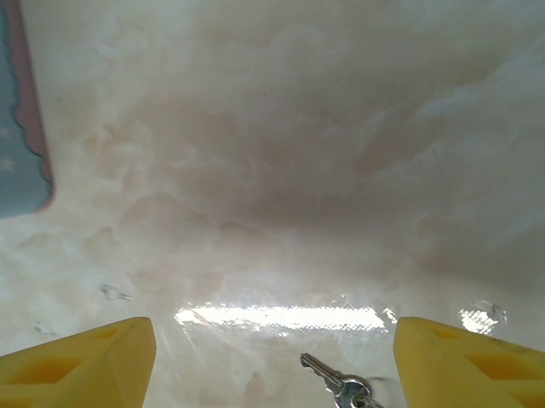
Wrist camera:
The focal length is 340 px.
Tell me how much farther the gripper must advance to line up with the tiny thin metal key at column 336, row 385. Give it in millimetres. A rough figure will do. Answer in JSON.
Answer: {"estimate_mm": 17}
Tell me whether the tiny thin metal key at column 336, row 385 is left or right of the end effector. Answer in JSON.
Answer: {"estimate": "right"}
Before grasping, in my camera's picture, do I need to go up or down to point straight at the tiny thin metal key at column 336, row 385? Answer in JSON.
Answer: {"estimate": "down"}
